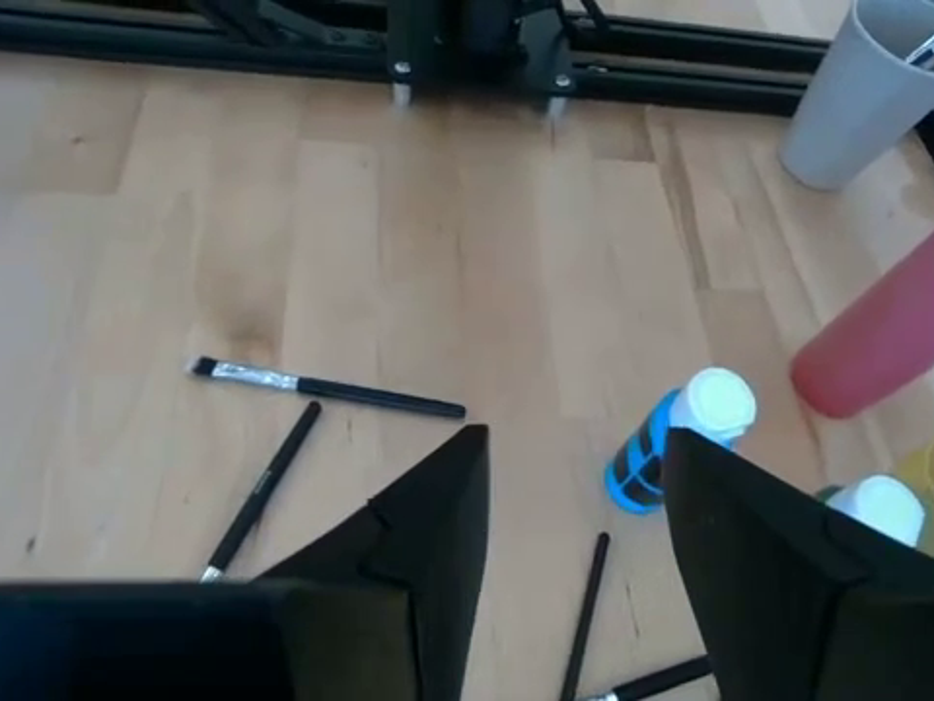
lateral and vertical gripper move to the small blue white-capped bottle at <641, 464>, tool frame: 40 mm right, 89 mm down.
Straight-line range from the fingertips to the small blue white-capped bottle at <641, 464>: 174 mm.
